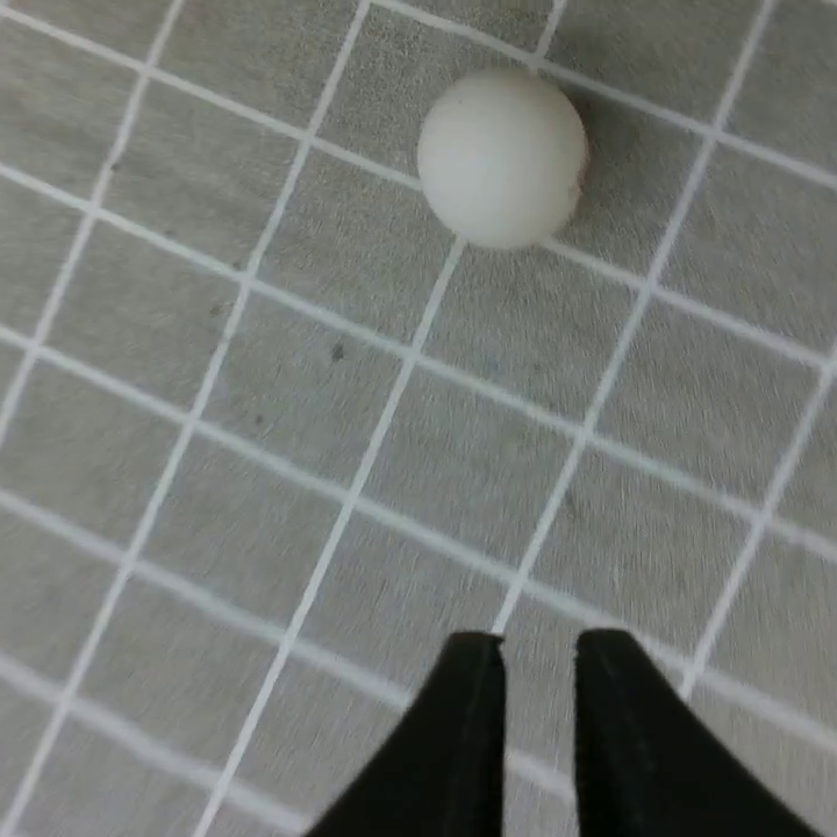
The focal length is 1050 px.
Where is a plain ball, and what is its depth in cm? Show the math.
Location: (500, 155)
Edge pixels: (502, 70), (502, 248)
Size in pixels = 248 - 70 = 178 px
Physical size ~ 4.1 cm
Depth = focal length * physical size / size in pixels = 1050 * 4.1 / 178 = 24.2 cm
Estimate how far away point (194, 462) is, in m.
0.29
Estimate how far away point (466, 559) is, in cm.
27.6
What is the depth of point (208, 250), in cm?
28.7
